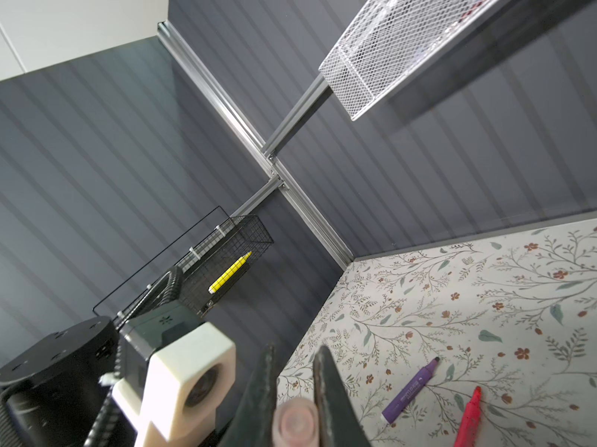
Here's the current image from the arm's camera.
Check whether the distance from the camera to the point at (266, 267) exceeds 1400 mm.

no

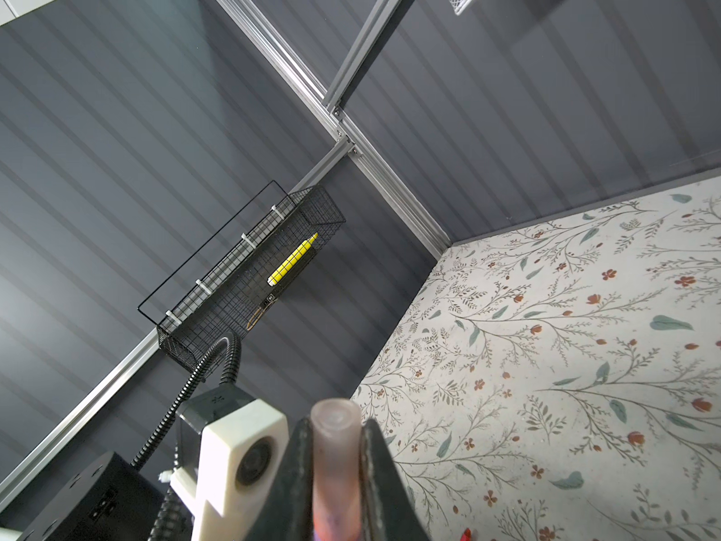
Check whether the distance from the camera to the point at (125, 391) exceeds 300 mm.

yes

